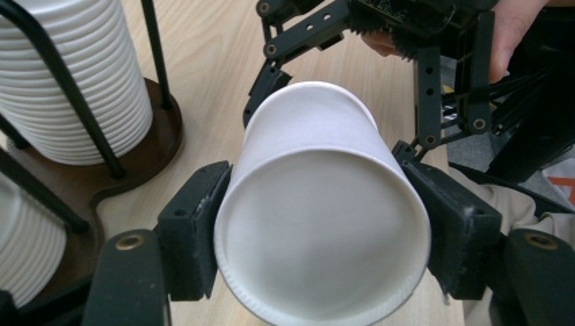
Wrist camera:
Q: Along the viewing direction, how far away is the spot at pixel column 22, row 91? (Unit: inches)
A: 5.3 in
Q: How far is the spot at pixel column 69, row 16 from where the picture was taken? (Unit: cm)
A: 12.1 cm
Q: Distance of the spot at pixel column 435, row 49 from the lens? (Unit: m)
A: 0.137 m
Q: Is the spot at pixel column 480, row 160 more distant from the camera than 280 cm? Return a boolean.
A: False
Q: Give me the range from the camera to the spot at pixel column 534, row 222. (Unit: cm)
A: 31.2 cm
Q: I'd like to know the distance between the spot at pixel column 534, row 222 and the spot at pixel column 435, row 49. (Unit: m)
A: 0.286 m
